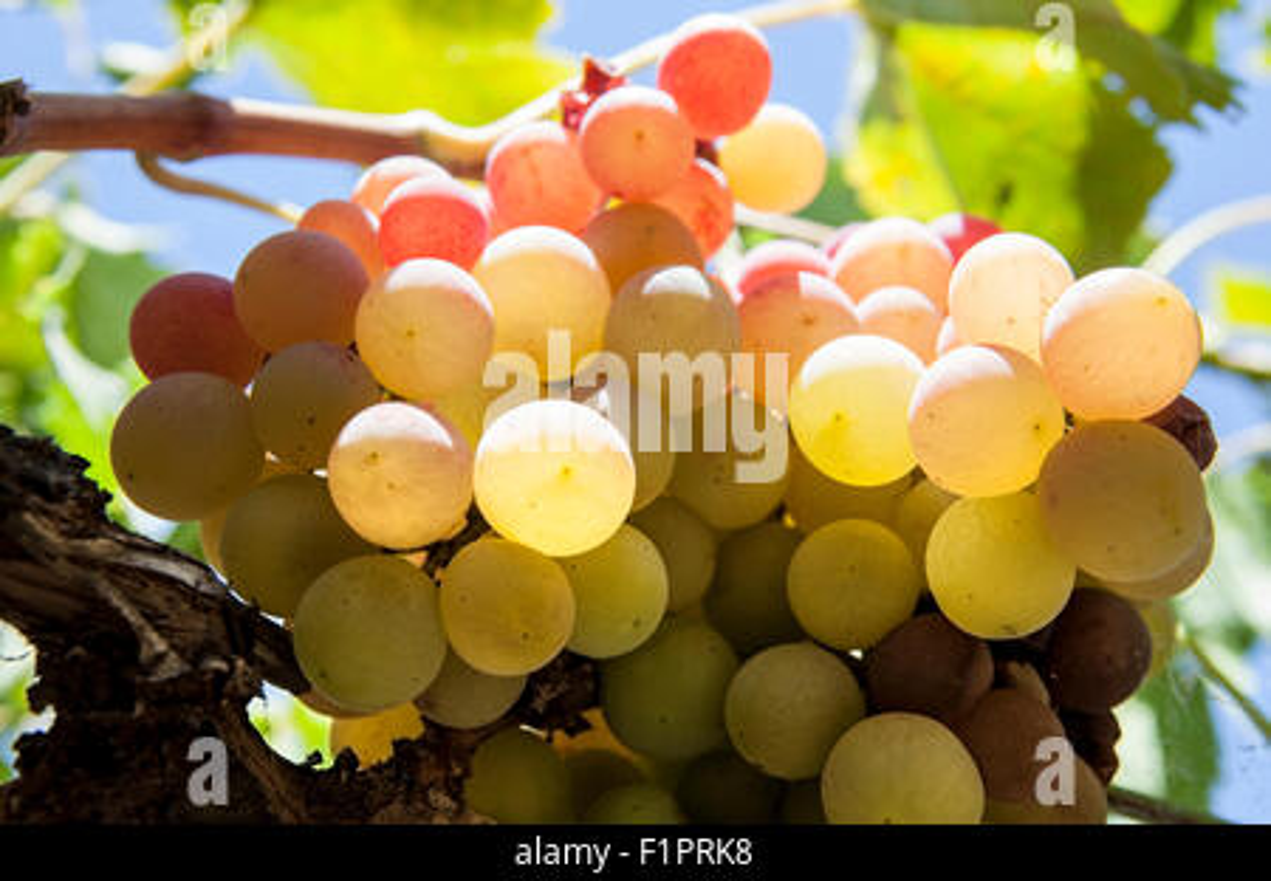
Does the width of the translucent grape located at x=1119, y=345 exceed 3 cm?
no

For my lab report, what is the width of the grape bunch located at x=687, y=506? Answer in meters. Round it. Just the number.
0.12

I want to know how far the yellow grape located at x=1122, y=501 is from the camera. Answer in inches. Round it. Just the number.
8

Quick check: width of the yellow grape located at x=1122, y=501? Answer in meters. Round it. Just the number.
0.02

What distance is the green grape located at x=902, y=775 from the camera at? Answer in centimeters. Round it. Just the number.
21

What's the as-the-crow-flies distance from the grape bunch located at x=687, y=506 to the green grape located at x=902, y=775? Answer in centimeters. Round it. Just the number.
5

